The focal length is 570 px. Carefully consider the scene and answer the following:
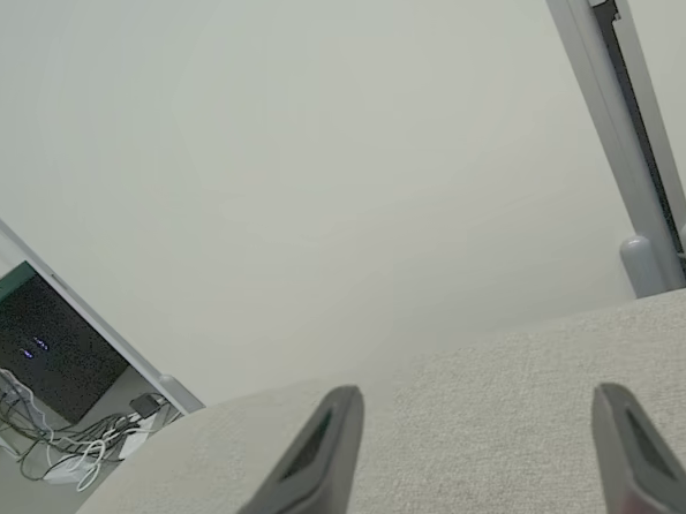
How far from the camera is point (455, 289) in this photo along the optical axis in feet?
2.561

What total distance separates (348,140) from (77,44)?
0.366 metres

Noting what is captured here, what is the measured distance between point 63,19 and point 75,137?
17.7 cm

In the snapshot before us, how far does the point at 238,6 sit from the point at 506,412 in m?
0.558

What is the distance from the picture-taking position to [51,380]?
169.4 cm

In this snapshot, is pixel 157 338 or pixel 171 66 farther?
pixel 157 338

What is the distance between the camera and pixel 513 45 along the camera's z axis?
569mm

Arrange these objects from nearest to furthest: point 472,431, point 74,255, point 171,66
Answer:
point 472,431 → point 171,66 → point 74,255

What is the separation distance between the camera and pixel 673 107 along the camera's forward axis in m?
0.526

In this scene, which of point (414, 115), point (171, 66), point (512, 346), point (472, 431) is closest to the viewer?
point (472, 431)

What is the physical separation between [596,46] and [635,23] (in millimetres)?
43

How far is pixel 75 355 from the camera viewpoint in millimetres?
1753

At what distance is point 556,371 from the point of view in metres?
0.322

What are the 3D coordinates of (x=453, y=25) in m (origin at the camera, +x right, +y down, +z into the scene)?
(0.113, -0.236, 0.585)

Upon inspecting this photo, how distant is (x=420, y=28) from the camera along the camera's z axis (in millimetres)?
602

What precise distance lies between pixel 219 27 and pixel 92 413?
54.57 inches

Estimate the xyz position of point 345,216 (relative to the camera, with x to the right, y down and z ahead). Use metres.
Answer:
(0.005, -0.055, 0.791)

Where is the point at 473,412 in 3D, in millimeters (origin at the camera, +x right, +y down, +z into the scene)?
(78, 94, 333)

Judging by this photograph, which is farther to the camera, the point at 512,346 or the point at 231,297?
the point at 231,297

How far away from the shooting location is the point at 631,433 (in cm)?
7.8

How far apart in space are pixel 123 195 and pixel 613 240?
71.9 centimetres

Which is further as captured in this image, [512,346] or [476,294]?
[476,294]

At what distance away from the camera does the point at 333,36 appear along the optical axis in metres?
0.652
